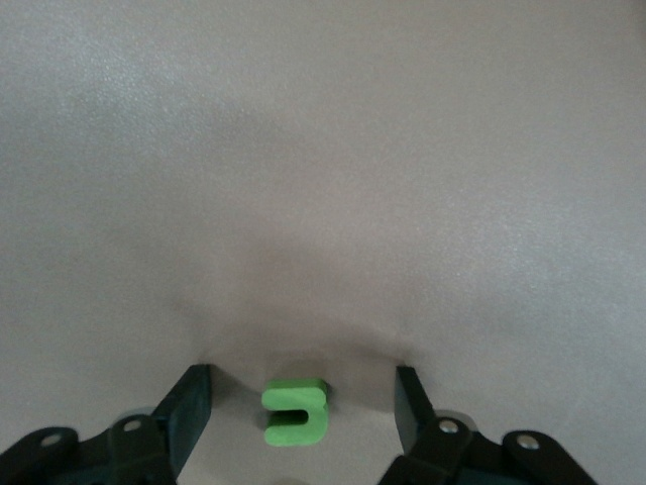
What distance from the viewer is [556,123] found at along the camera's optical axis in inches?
5.37

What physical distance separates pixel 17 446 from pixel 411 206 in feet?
0.439

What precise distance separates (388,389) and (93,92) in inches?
5.95

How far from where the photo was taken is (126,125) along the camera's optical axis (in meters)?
0.136

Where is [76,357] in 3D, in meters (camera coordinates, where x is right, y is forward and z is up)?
(-0.095, 0.148, -0.042)

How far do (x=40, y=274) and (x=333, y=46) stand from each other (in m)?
0.134

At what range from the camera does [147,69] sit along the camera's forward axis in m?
0.134

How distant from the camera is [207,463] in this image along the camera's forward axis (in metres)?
0.153

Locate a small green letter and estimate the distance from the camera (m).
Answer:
(294, 412), 0.152 m

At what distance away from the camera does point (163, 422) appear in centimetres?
11.7

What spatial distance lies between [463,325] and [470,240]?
3.2cm

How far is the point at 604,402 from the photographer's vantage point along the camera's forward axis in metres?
0.149

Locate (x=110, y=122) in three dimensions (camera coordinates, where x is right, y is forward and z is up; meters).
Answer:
(-0.076, 0.136, 0.044)

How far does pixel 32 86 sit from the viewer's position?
13.5 cm

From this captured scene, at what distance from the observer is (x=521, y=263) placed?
0.467ft
